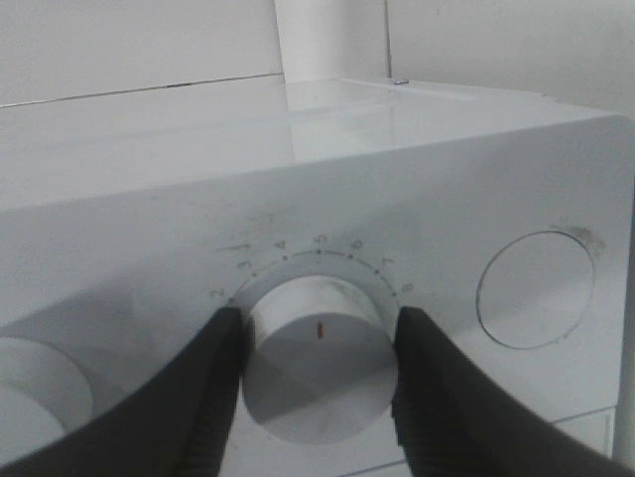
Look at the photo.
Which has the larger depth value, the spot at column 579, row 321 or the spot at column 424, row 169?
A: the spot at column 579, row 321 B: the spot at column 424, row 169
A
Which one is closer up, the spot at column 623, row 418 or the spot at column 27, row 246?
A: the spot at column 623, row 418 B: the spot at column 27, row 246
B
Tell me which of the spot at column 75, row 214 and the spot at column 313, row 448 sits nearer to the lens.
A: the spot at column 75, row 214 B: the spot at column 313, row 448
A
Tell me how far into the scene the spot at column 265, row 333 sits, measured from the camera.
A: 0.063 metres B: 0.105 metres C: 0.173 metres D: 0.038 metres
B
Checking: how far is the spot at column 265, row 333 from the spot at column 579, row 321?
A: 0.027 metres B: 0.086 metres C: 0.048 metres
B
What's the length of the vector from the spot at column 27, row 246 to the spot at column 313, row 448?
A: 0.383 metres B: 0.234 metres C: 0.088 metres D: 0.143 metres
C
